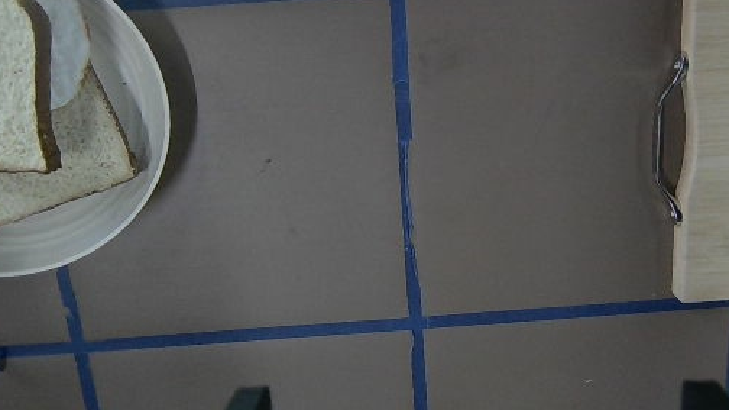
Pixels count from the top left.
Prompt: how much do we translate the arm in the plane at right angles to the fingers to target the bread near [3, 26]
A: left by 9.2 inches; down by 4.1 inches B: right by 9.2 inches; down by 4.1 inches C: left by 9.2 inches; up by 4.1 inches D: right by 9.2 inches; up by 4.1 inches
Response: C: left by 9.2 inches; up by 4.1 inches

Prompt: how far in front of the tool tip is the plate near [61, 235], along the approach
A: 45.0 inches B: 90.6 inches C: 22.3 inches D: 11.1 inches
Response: D: 11.1 inches

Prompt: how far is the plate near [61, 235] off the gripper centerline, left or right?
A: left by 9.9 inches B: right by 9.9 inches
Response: A: left by 9.9 inches

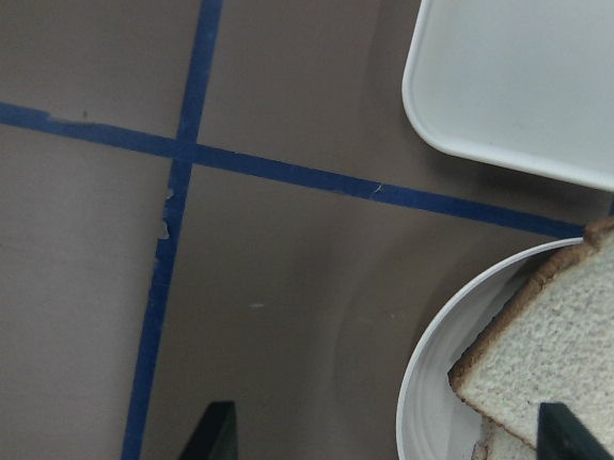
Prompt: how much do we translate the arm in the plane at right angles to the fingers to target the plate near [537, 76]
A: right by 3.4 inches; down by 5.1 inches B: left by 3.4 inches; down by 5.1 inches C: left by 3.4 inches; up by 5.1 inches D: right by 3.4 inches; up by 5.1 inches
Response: D: right by 3.4 inches; up by 5.1 inches

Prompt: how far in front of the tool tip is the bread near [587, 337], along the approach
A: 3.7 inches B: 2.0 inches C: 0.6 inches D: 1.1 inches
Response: A: 3.7 inches

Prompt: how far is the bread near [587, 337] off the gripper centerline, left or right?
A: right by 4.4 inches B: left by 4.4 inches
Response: A: right by 4.4 inches

